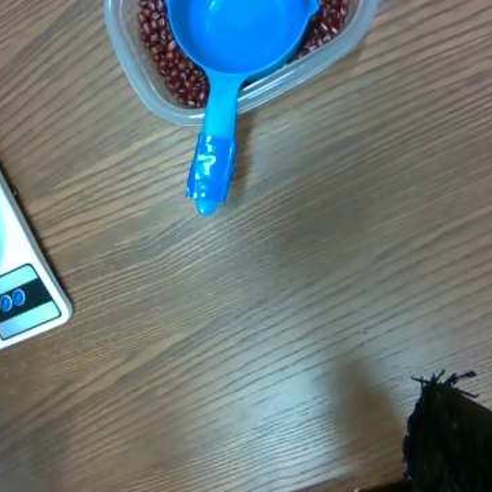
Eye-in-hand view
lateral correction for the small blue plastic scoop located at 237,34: right
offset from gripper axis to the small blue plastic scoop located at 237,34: 0.023 metres to the right, 0.076 metres up
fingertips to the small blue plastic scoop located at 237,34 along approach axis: 0.259 metres
